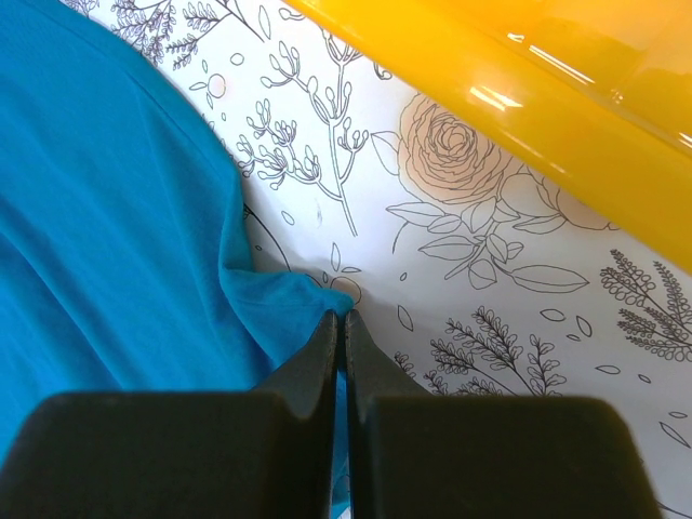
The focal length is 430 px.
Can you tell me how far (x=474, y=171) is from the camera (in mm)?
128

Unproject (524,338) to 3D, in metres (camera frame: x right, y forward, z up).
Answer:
(0.056, 0.132, -0.023)

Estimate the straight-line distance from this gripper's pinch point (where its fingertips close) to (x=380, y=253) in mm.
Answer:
26

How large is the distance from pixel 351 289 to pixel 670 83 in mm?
108

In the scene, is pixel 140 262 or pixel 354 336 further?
pixel 140 262

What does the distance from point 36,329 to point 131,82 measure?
0.517 ft

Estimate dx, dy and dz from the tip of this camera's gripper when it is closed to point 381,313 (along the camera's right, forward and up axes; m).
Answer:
(0.014, 0.003, 0.002)

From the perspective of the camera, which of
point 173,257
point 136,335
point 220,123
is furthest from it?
point 136,335

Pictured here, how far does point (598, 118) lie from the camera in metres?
0.060

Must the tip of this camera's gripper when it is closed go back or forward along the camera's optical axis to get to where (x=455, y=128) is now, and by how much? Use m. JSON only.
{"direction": "back", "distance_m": 0.022}

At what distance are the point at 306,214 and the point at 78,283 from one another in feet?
0.477

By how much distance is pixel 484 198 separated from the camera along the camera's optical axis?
5.05 inches

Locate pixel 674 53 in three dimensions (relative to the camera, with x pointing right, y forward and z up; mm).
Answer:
(78, 100, 50)

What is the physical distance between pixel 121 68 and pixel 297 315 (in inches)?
5.10

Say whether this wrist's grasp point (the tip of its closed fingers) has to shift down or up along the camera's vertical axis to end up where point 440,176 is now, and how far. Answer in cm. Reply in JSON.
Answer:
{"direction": "up", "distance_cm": 4.6}

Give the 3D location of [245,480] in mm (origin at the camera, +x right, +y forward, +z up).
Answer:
(-7, 31, -16)

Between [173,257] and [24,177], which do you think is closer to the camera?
[173,257]

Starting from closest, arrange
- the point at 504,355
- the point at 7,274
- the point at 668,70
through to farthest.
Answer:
the point at 668,70
the point at 504,355
the point at 7,274

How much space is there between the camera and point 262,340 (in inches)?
6.58

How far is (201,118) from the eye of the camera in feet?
0.560

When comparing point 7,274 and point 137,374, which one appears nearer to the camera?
point 137,374

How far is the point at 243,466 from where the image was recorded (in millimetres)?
31

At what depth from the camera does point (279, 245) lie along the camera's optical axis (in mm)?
167

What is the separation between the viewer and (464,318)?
13.9cm

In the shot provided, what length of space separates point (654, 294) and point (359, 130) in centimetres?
9.9

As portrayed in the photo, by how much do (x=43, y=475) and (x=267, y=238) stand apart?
14.1cm

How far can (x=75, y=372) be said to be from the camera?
237mm
